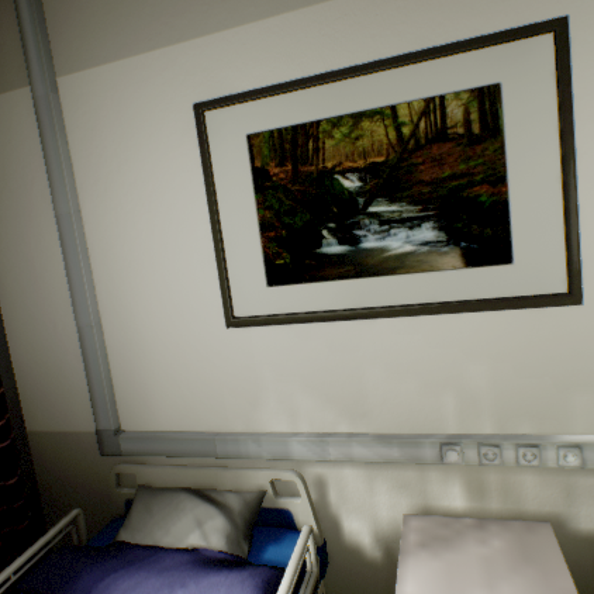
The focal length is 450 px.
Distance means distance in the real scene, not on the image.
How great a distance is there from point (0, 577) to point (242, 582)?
2.95ft

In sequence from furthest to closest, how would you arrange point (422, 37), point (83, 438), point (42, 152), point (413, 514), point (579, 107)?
point (83, 438), point (42, 152), point (413, 514), point (422, 37), point (579, 107)

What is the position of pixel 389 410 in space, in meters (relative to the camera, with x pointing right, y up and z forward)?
(0.36, -0.44, 1.74)

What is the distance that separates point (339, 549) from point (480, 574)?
67cm

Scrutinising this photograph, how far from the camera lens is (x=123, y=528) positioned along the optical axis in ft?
5.97

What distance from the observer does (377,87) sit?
5.09 feet

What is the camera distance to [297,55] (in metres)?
1.62

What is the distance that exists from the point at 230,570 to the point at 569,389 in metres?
1.31

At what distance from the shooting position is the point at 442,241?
1572 mm

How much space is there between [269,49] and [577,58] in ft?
3.36

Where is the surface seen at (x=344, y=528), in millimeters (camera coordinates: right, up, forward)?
(197, -962, 1885)

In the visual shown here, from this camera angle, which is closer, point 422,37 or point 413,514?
point 422,37

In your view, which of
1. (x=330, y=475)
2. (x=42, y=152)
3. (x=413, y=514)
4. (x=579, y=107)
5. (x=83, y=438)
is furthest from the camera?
(x=83, y=438)

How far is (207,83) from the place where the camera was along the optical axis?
1739mm

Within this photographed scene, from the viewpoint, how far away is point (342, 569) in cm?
192

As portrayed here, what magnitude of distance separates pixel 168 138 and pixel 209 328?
796 millimetres

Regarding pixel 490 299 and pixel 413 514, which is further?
pixel 413 514

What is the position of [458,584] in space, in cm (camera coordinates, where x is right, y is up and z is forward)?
(49, -88, 138)

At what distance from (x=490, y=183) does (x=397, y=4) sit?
2.22 feet

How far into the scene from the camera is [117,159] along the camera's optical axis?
6.27 feet

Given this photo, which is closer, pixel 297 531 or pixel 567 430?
pixel 567 430

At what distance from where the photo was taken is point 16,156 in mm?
2063

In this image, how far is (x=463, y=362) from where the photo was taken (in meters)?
1.63
